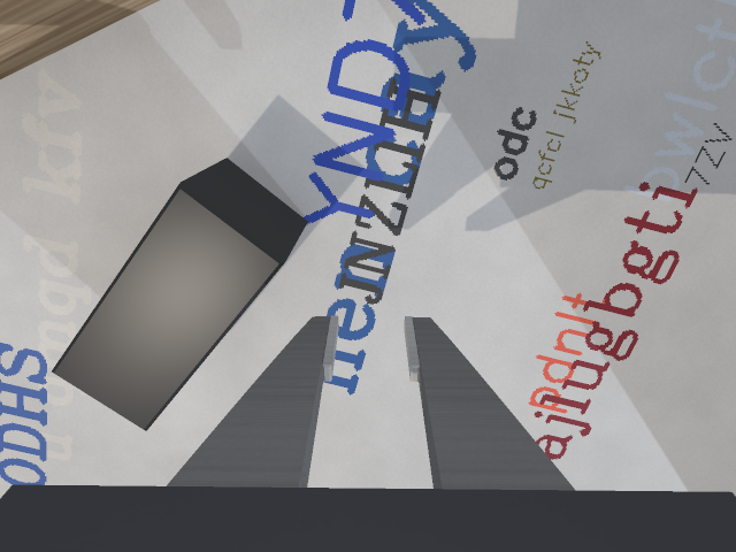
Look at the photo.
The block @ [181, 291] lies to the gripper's left.
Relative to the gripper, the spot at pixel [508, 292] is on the right.
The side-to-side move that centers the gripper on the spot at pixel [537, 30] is 1.9in right.
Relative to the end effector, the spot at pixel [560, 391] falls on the right.
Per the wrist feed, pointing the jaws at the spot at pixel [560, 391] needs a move down.
